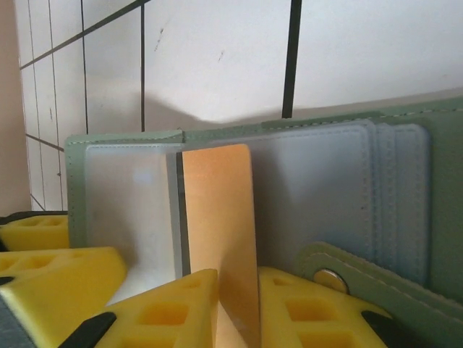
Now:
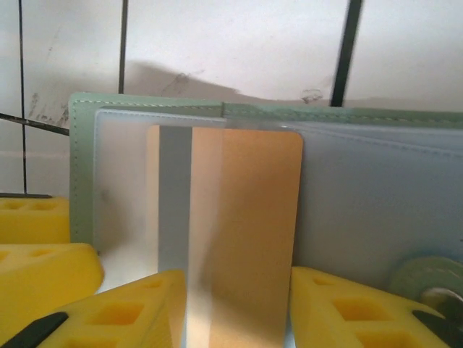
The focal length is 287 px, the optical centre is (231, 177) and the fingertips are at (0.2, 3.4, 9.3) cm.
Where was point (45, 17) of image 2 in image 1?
[97, 64]
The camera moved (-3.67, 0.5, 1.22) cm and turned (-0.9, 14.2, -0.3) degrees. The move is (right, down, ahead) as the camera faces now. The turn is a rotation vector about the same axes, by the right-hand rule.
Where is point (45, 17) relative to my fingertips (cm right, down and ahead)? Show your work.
In image 1: (97, 64)
Lens distortion: small
Corrected for the turn = (97, 64) rotated by (0.9, -14.2, 0.3) degrees = (-4, 38)
Shift in x = -4 − 45 = -49 px
Pixels from centre = -4 − 231 = -235 px
Depth = (focal length × move right − pixels from centre × move ahead) / shift = (287 × (-3.67) − (-235) × 1.22) / (-49) = (-1053.29 − (-286.7)) / (-49) = -766.59 / (-49) = 15.6 cm
Right of the camera ≈ -10.3 cm
Down from the camera ≈ -8.8 cm
From the fingertips = (right, down, depth) − fingertips = (-10.3, -8.8, 15.6) − (0.2, 3.4, 9.3) = (-10.5, -12.2, 6.3) cm
Would closing now pinch that exact spot? no
